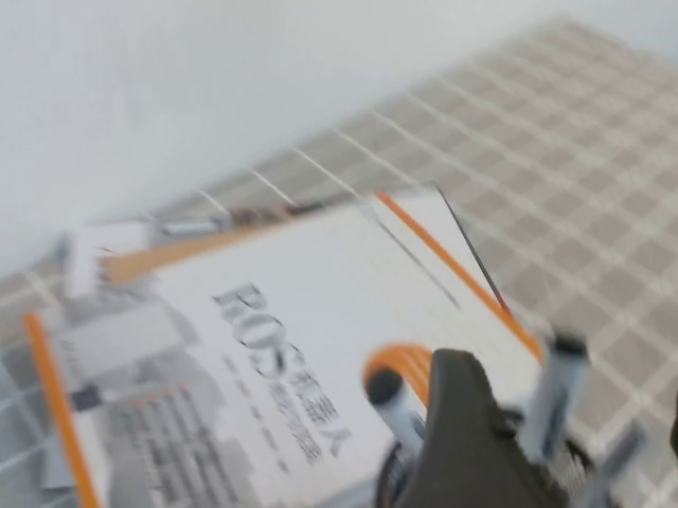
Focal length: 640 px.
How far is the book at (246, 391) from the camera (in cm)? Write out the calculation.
Real span: about 25.8 cm
Opposite edges: (67, 455), (498, 303)
Span in the image = sqrt((498 - 67)^2 + (455 - 303)^2) = 457 px
Distance from the camera = focal length * real span / span in the image = 640 * 25.8 / 457 = 36.1 cm
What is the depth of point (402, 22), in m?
0.58
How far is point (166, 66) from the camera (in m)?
0.45
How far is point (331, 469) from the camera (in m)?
0.32
